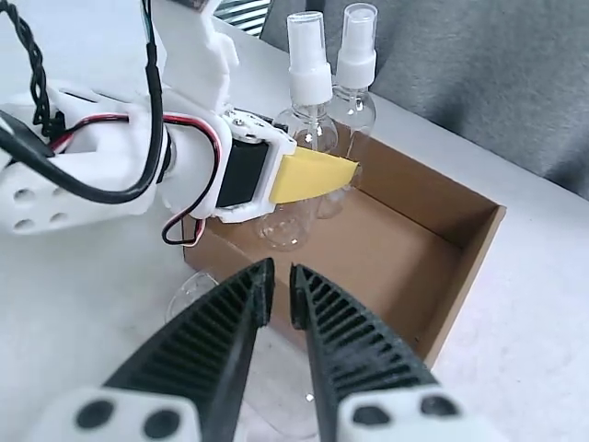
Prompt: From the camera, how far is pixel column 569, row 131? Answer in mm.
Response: 399 millimeters.

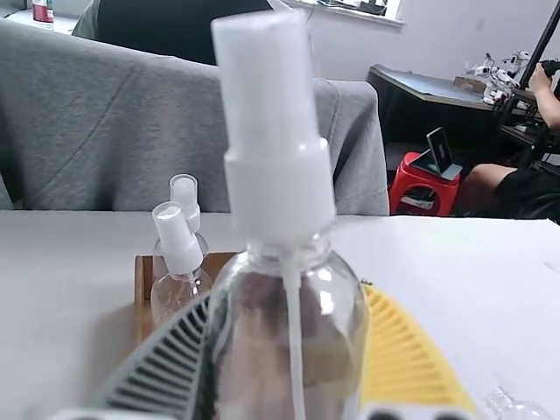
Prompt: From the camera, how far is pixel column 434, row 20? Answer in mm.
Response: 2667 millimeters.

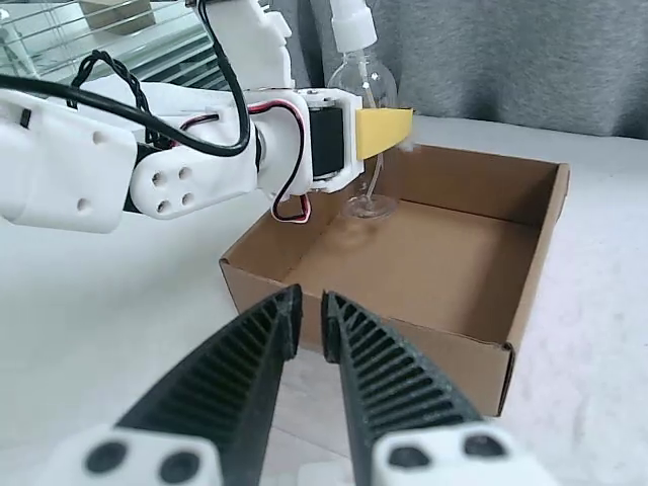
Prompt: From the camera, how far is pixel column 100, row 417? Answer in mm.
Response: 260 millimeters.

